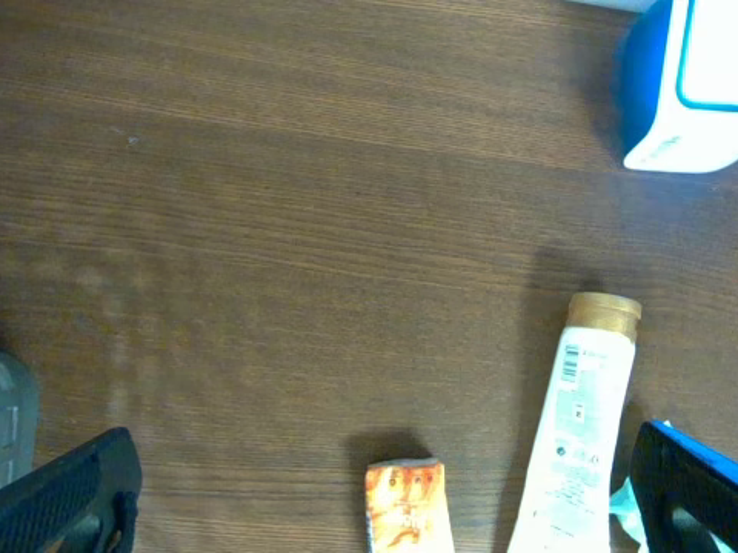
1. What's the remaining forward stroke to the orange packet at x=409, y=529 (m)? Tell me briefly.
Something like 0.150 m.
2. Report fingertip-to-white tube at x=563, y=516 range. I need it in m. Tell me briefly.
Around 0.302 m to the white tube at x=563, y=516.
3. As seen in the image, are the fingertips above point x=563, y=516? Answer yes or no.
Yes.
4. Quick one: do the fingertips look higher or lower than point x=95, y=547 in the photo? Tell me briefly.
The fingertips are higher in the photo.
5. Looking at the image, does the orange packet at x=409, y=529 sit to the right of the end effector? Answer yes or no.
Yes
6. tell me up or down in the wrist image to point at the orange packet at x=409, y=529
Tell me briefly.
Move the hand down.
